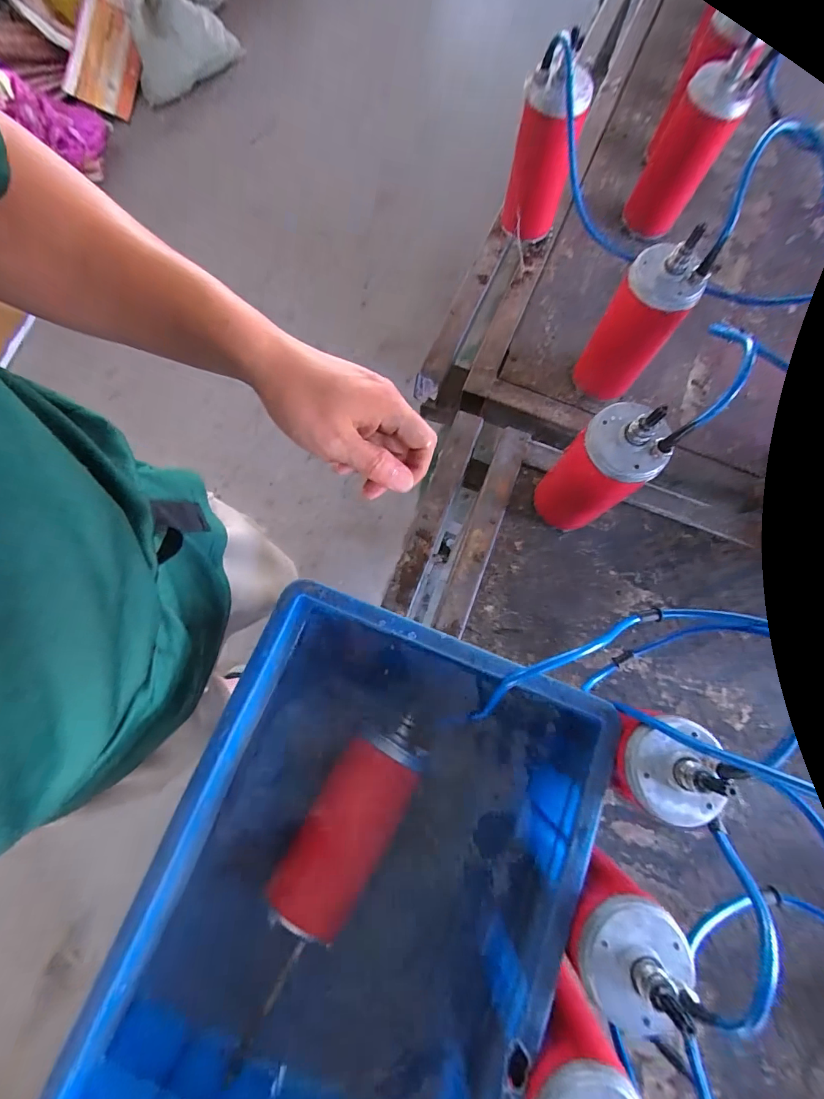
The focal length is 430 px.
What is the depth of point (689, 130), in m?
0.541
